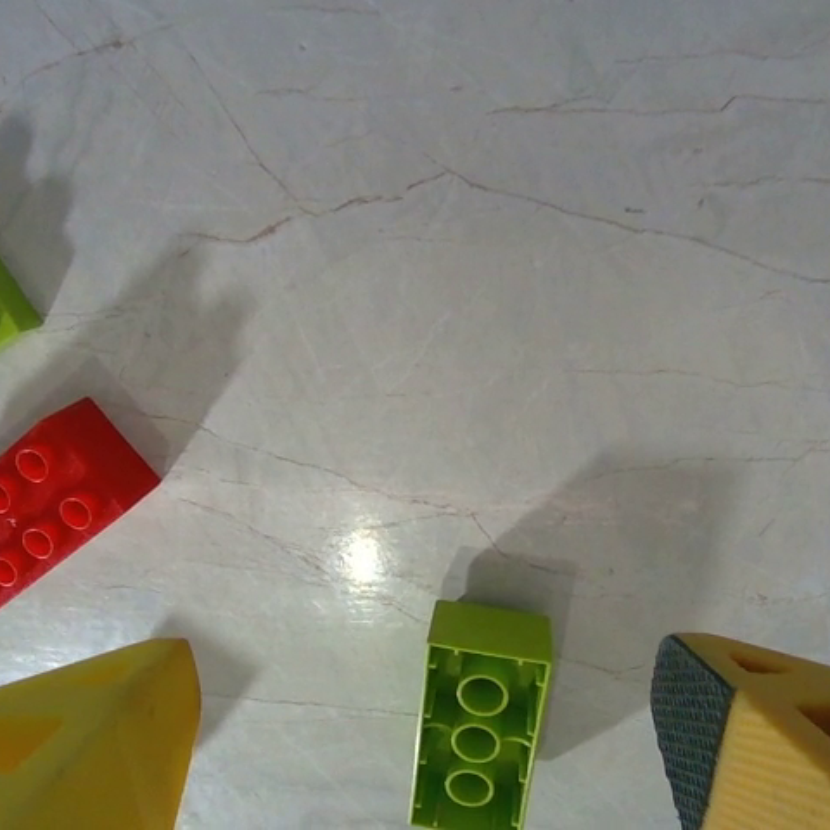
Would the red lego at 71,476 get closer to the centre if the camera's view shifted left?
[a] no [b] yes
[b] yes
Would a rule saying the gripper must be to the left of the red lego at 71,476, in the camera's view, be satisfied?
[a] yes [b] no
[b] no
